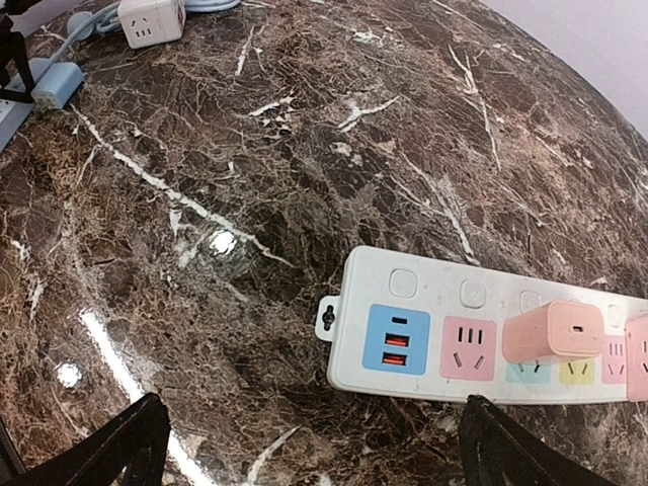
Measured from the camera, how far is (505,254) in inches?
8.84

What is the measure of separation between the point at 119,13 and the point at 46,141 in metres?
0.142

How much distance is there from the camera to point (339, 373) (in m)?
0.162

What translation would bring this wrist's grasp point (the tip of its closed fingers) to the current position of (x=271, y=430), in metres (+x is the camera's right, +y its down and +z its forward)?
(-0.024, 0.053, 0.082)

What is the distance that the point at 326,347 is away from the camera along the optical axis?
19.5 cm

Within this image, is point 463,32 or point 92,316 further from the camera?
point 463,32

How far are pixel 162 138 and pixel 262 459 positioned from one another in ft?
0.785

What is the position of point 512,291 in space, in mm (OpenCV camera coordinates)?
(118, 28, 182)

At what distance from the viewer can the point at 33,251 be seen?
0.678 feet

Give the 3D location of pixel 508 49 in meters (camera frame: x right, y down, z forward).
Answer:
(0.238, -0.238, 0.333)

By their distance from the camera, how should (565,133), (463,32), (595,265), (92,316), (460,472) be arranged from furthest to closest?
(463,32) → (565,133) → (595,265) → (92,316) → (460,472)

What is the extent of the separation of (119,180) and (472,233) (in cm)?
26.3

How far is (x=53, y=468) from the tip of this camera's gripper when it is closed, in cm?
7.2

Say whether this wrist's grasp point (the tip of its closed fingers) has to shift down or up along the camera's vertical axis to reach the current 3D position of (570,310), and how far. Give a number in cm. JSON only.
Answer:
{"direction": "up", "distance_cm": 1.9}

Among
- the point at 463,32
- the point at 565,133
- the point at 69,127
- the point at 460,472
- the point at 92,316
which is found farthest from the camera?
the point at 463,32

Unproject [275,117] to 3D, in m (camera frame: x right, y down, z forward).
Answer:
(-0.031, -0.099, 0.261)

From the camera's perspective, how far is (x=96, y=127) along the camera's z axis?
0.254 metres

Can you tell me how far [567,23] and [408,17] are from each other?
24.1 cm

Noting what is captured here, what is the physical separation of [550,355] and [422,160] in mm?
170

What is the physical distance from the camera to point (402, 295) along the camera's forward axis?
179 millimetres

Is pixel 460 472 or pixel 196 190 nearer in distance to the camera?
pixel 460 472

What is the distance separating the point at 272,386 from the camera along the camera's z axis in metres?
0.185

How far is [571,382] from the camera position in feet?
0.527

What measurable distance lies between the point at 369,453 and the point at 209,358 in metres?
0.108

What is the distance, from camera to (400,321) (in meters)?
0.174

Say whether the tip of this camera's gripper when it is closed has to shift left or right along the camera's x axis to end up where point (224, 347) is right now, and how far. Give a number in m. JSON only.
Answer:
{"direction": "left", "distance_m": 0.053}
